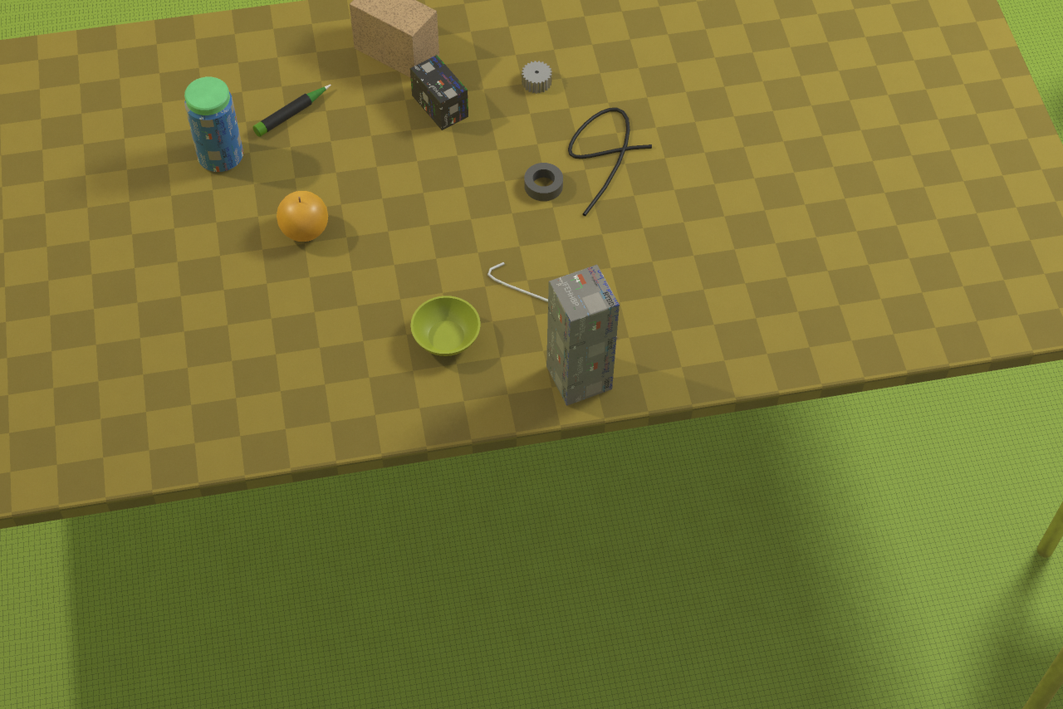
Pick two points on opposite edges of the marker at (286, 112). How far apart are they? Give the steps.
Actual size ≈ 14.0 cm
Opposite edges: (255, 132), (330, 84)
Size in pixels = √((330 − 255)² + (132 − 84)²) = 89 px
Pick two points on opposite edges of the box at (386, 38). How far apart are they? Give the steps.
Actual size ≈ 13.3 cm
Opposite edges: (353, 38), (438, 38)
Size in pixels = 438 − 353 = 85 px
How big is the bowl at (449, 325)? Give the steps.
Actual size ≈ 9.3 cm
Opposite edges: (411, 325), (479, 325)
Size in pixels = 479 − 411 = 68 px
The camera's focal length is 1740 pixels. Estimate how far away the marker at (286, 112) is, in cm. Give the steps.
Depth = focal length × actual size ÷ size in pixels = 1740 × 14.0 ÷ 89 = 273.7 cm
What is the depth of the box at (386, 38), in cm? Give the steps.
Depth = focal length × actual size ÷ size in pixels = 1740 × 13.3 ÷ 85 = 272.3 cm
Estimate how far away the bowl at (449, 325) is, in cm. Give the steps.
Depth = focal length × actual size ÷ size in pixels = 1740 × 9.3 ÷ 68 = 238.0 cm
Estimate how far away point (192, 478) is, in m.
2.27
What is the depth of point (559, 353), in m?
2.27
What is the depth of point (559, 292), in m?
2.19
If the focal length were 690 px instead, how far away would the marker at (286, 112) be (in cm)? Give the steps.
Depth = focal length × actual size ÷ size in pixels = 690 × 14.0 ÷ 89 = 108.5 cm
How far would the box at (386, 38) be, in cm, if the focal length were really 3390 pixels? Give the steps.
Depth = focal length × actual size ÷ size in pixels = 3390 × 13.3 ÷ 85 = 530.4 cm
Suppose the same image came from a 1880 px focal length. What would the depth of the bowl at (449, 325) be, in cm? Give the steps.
Depth = focal length × actual size ÷ size in pixels = 1880 × 9.3 ÷ 68 = 257.1 cm
